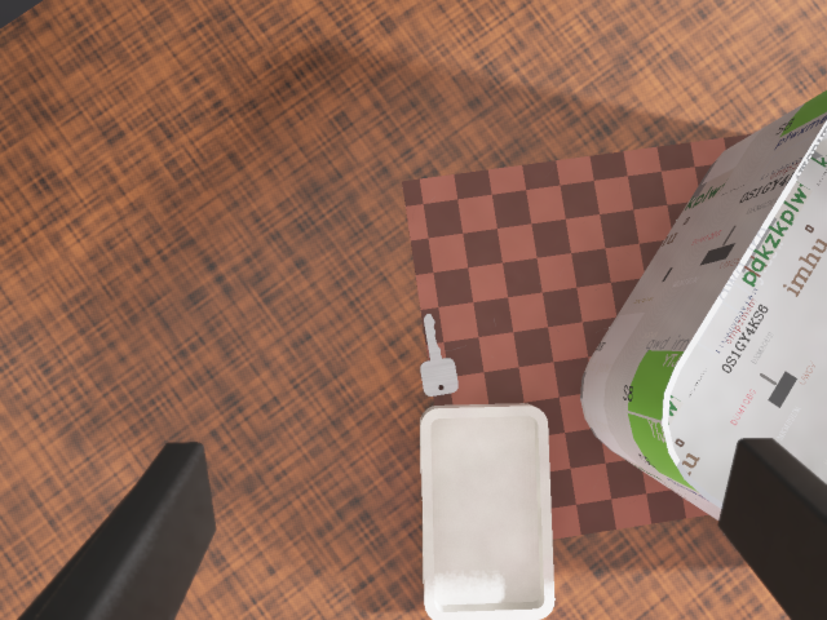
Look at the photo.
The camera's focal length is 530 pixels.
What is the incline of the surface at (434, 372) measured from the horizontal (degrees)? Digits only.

0

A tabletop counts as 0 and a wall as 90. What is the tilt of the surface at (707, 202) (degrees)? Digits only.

90

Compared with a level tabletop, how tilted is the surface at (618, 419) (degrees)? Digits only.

90

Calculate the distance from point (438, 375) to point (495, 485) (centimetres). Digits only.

9

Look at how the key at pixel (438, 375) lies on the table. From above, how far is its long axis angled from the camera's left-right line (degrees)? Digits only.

81

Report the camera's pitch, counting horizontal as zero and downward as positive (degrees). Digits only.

86

